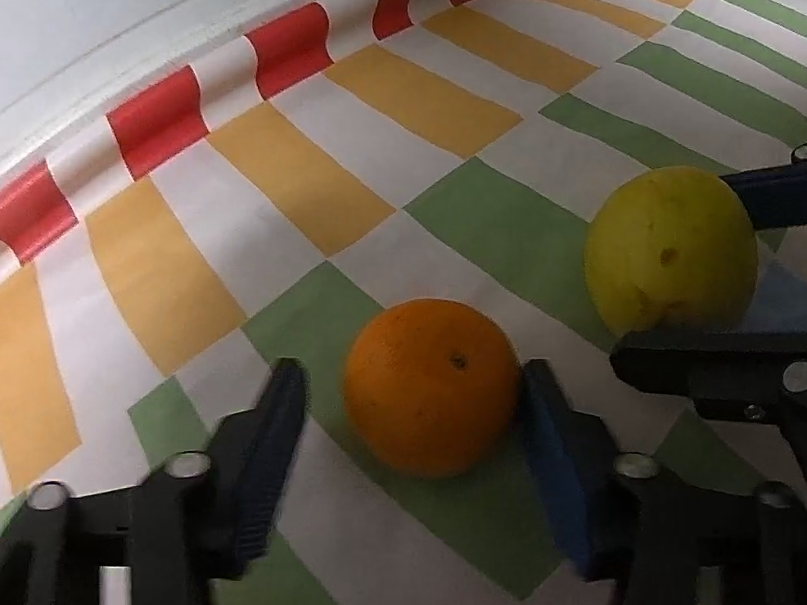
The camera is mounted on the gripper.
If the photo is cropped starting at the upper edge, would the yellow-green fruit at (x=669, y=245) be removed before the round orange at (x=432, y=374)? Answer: yes
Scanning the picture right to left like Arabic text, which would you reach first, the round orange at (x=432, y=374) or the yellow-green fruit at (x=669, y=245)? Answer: the yellow-green fruit
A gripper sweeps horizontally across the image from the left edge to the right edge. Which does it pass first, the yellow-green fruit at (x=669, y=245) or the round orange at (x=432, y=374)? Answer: the round orange
